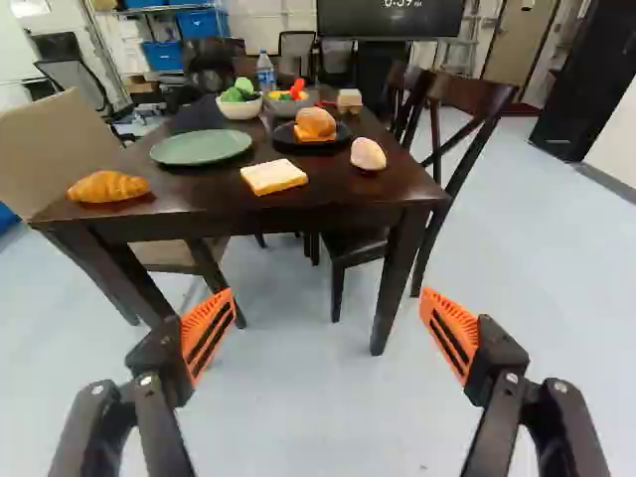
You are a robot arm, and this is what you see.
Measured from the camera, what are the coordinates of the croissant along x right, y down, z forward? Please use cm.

-40.7, -11.2, 43.5

